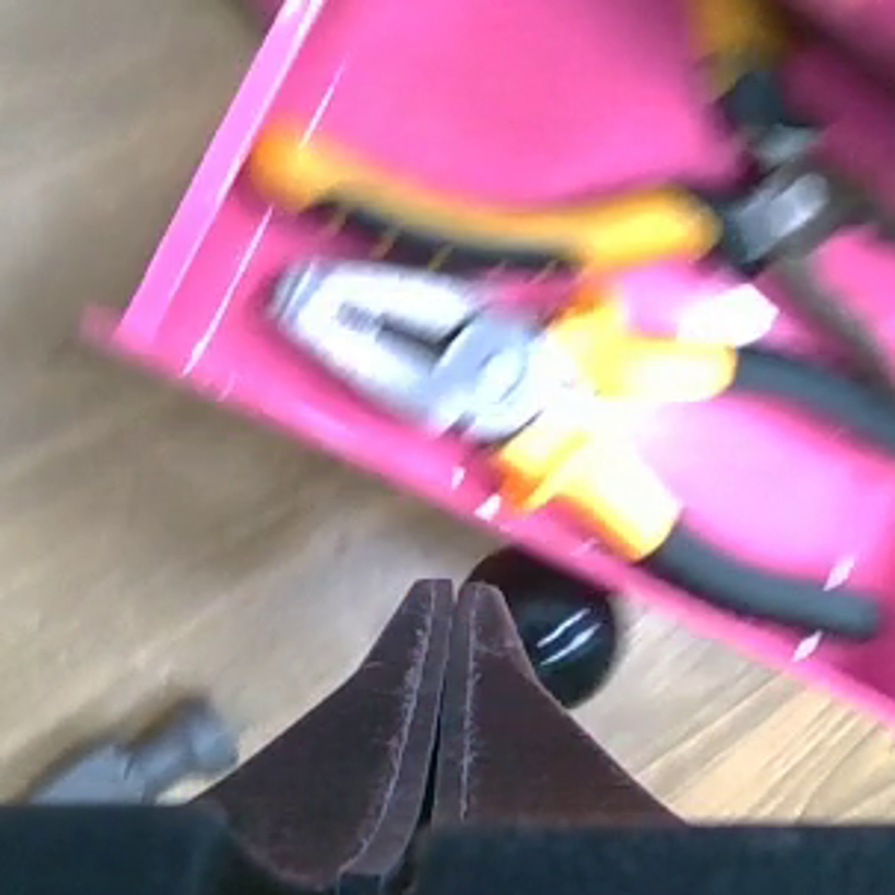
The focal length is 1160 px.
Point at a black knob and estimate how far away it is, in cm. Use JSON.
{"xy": [550, 627], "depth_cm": 20.6}
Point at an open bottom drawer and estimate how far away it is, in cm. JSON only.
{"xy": [500, 36], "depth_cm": 20.8}
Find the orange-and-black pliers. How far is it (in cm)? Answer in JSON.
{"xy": [530, 376], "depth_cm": 20.6}
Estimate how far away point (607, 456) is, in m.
0.215
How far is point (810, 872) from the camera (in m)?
0.032
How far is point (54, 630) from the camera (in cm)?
24.6
